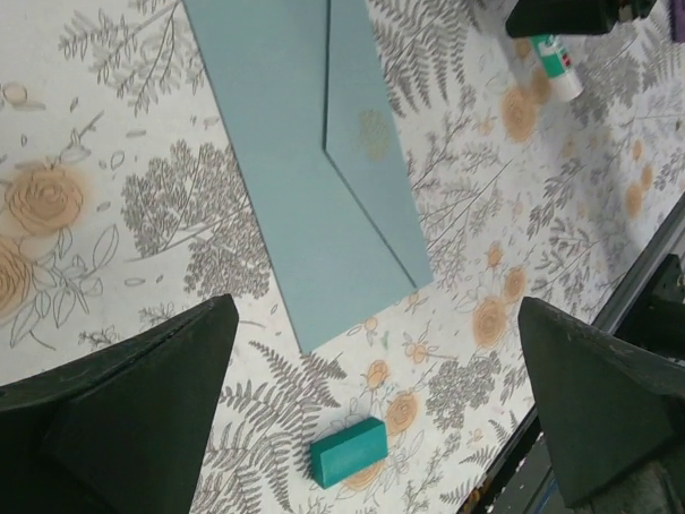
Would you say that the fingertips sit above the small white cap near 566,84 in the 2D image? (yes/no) No
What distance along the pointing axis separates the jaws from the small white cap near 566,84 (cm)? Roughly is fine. Approx. 28 centimetres
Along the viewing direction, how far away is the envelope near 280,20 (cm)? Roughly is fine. Approx. 26 centimetres
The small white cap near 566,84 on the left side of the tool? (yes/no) No
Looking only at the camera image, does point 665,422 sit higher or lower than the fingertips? Lower
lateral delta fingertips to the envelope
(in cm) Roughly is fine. Left 5 centimetres
